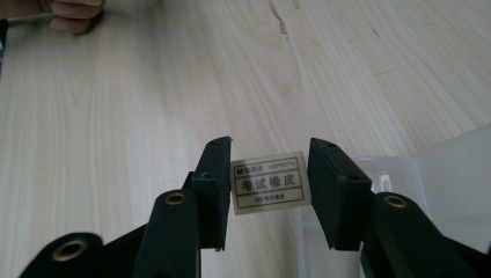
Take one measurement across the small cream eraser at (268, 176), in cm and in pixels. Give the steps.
True size ≈ 1.8 cm
Edge pixels: (266, 156), (273, 209)
Apparent size = √((273 - 266)² + (209 - 156)²) = 53 px
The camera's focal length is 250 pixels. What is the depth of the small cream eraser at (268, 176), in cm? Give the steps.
Distance from the camera = focal length · true size / apparent size = 250 · 1.8 / 53 = 8.5 cm
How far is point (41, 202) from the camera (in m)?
0.18
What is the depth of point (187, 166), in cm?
18.8
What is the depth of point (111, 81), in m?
0.22
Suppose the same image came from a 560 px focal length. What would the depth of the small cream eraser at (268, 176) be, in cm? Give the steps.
Distance from the camera = focal length · true size / apparent size = 560 · 1.8 / 53 = 19.0 cm
